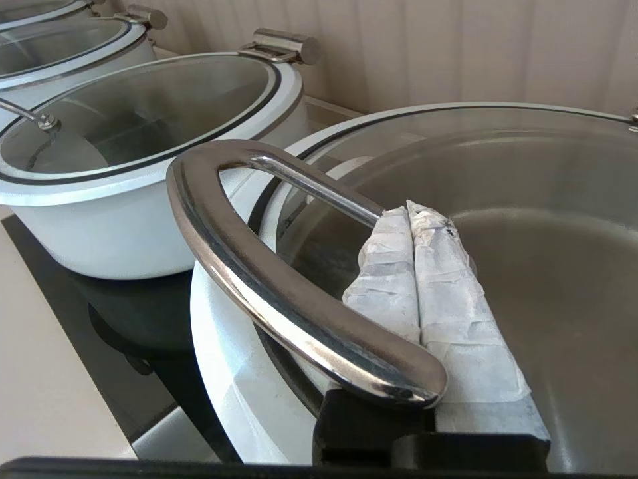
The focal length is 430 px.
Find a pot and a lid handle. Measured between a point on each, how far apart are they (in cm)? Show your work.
Pot: pixel (77, 180), depth ≈ 33.9 cm
Lid handle: pixel (278, 45), depth ≈ 52.4 cm
Difference in the image plane ≈ 22.5 cm
Depth difference = 52.4 - 33.9 = 18.5 cm
Total distance = √(difference in the image plane² + depth difference²) = √(22.5² + 18.5²) = 29.1 cm
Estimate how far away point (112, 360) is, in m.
0.34
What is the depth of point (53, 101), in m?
0.47
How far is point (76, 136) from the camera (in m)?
0.45
